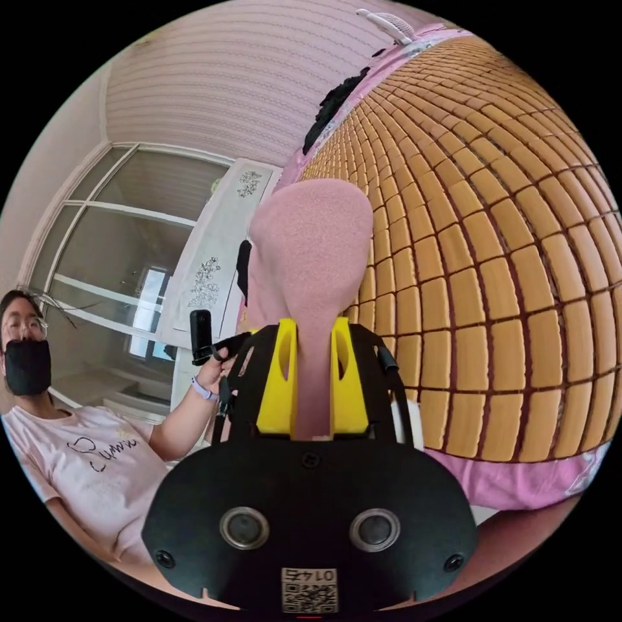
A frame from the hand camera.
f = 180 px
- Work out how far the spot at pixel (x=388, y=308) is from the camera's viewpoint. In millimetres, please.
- Roughly 203 millimetres.
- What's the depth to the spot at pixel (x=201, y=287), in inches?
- Estimated at 51.7 inches.
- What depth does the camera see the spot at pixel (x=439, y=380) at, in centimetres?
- Roughly 13.1 centimetres from the viewpoint.
